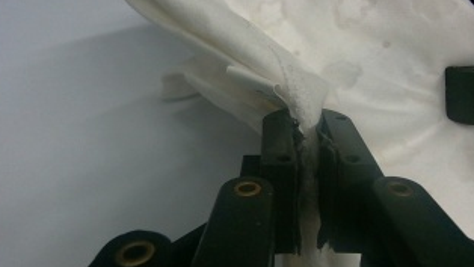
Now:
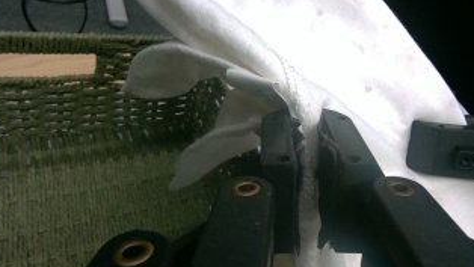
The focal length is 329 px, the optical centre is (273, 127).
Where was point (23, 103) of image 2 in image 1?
out of view
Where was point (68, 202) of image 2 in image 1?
out of view
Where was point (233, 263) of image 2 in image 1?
on the gripper
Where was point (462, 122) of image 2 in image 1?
moved
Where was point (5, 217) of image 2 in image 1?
out of view
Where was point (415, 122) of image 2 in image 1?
moved
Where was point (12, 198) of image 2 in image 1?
out of view
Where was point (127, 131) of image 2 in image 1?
out of view
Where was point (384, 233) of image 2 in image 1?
on the gripper
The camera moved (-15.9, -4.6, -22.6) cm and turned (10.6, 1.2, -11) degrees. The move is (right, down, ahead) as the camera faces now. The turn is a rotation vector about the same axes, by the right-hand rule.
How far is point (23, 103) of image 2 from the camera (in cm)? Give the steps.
Match in image 1: out of view, so can't triangulate
Depth by eye: about 26.8 cm
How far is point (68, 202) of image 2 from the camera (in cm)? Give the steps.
Match in image 1: out of view, so can't triangulate
Depth by eye: about 27.4 cm
